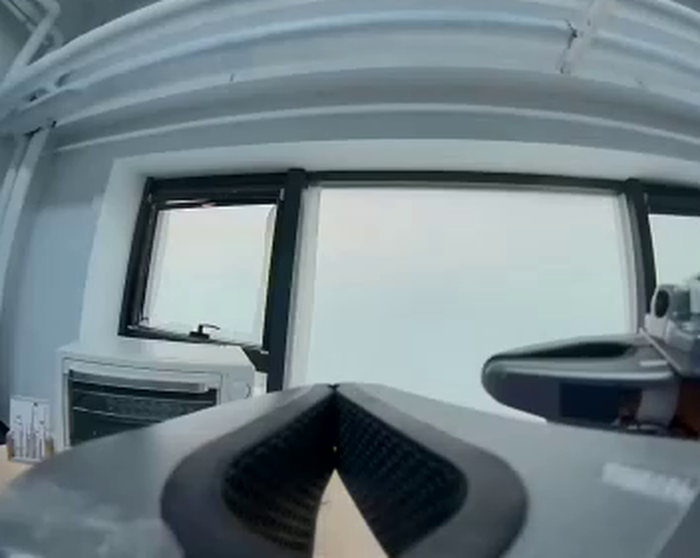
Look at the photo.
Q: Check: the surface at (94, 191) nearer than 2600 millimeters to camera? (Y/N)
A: Y.
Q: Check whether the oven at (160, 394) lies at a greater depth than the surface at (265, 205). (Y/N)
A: N.
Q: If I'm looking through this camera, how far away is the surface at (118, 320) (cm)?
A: ~137.6 centimeters.
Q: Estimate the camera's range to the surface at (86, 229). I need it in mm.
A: ~1192 millimeters.
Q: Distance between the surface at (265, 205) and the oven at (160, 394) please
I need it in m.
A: ~1.050 meters.
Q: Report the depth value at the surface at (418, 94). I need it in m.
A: ~0.986 meters.
